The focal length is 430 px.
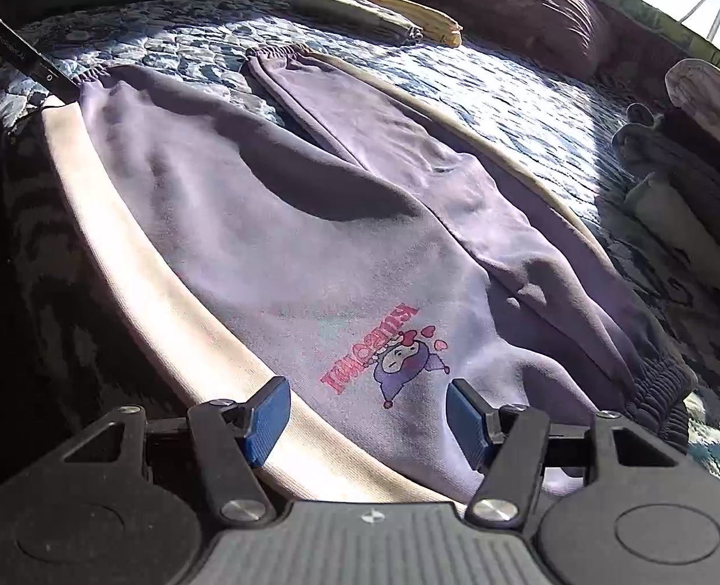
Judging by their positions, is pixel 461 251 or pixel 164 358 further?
pixel 461 251

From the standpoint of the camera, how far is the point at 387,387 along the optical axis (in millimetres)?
194

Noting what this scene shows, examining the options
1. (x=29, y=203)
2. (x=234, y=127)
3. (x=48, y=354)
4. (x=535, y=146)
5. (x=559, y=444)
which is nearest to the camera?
(x=559, y=444)

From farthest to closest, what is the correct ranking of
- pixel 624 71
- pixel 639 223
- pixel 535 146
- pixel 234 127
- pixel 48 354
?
pixel 624 71, pixel 535 146, pixel 639 223, pixel 234 127, pixel 48 354

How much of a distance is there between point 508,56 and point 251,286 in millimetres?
1098

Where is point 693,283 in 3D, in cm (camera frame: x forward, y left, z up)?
(35.3, -35.2, 0.8)

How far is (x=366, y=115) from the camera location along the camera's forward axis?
1.231 ft

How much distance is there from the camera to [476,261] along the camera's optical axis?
0.829 feet

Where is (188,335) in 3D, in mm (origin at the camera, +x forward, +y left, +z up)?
(156, 66, -17)

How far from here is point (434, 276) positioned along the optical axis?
237 millimetres

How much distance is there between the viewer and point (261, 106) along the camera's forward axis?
350 mm

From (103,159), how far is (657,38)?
183.0cm

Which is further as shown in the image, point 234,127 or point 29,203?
point 234,127

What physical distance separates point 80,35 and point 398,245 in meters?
0.56

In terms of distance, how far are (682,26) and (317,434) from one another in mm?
1847

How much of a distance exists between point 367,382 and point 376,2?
3.160 feet

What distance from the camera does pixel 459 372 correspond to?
20.1 cm

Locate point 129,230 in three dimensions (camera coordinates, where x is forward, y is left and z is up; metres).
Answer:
(0.181, 0.109, 0.029)

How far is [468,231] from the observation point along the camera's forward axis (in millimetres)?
276

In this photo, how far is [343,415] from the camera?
0.18m

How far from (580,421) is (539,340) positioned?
5.2 cm

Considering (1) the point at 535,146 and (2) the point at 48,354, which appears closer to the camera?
(2) the point at 48,354

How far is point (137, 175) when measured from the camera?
0.25m
